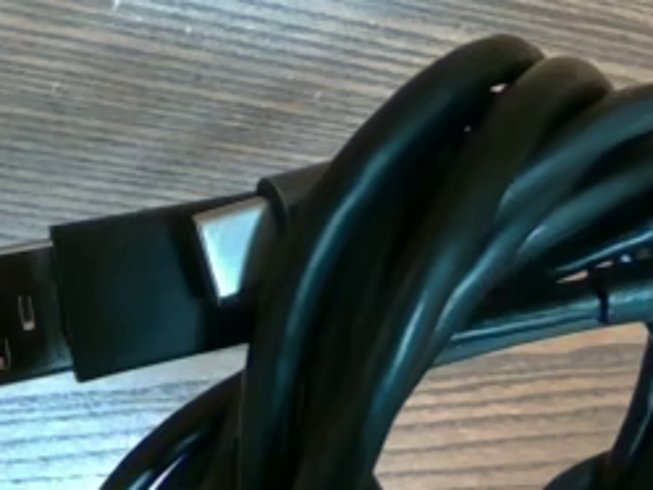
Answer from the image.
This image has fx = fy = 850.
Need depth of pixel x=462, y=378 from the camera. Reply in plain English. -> Close to 289 millimeters.
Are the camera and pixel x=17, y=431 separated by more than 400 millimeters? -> no
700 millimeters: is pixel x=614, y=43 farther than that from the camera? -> no
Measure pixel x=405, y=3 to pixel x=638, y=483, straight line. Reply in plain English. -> I get 158 millimeters.
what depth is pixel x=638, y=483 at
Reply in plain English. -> Approximately 128 millimeters.
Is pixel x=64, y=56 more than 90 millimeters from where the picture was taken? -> yes
